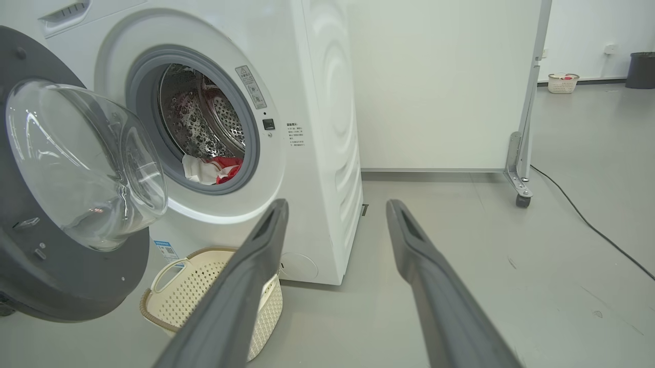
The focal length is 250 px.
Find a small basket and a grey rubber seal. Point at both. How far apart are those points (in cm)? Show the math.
Small basket: pixel (560, 85), depth ≈ 237.6 cm
Grey rubber seal: pixel (165, 55), depth ≈ 47.5 cm
Offset across the image ≈ 270.5 cm
Depth offset = 237.6 − 47.5 = 190.1 cm
Straight-line distance = √(offset across the image² + depth offset²) = √(270.5² + 190.1²) = 330.6 cm
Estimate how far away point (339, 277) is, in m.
0.681
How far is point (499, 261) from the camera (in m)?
0.729
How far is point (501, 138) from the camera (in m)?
0.969
